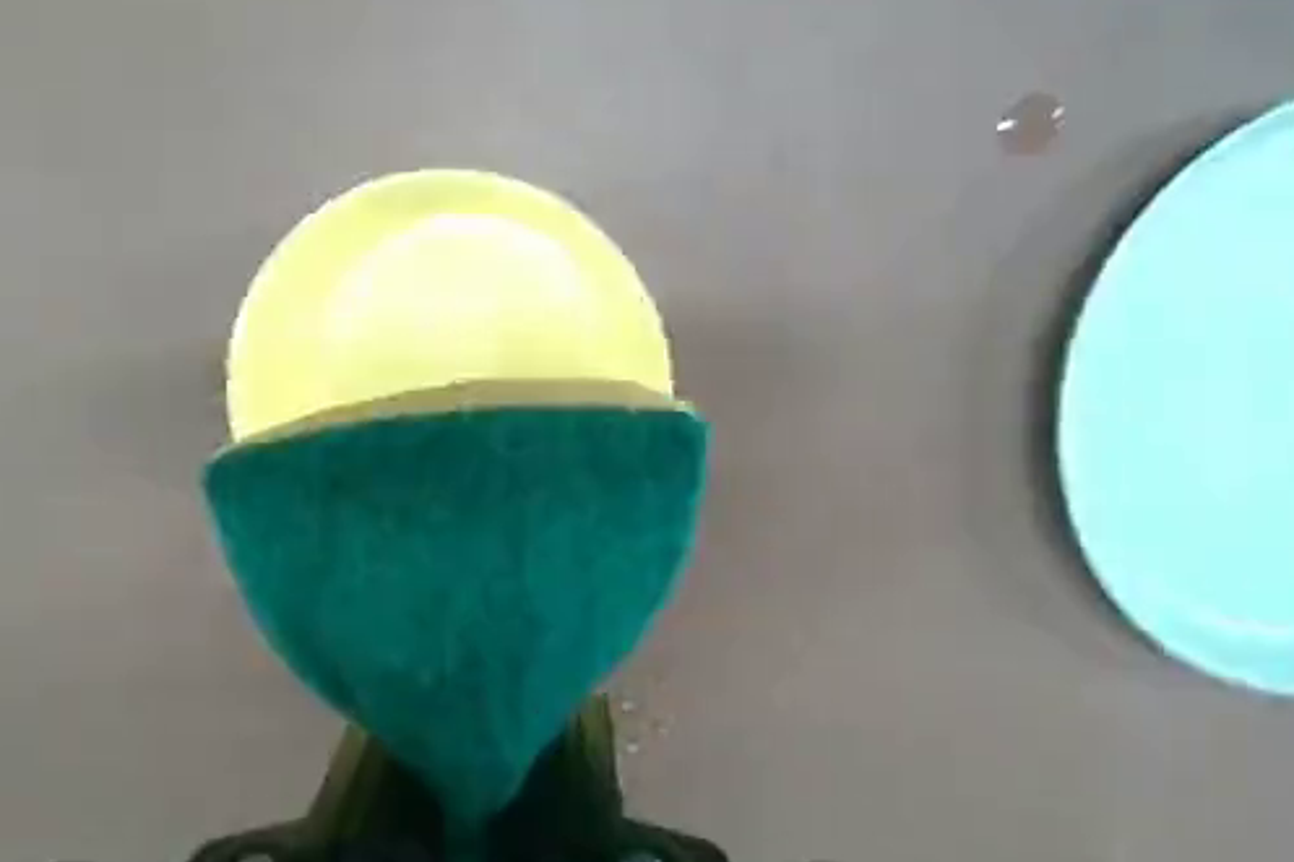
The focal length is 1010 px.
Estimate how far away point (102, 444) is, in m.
0.318
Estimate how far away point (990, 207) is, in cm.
30.0
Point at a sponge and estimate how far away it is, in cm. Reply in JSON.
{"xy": [459, 553], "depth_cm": 12.1}
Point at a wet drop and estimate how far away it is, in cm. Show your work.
Location: (1032, 123)
Endpoints: (1004, 151), (1056, 99)
Size in pixels = sqrt((1056 - 1004)^2 + (151 - 99)^2) = 74 px
Physical size ≈ 2.1 cm
Distance = focal length * physical size / size in pixels = 1010 * 2.1 / 74 = 28.7 cm
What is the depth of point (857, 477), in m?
0.317
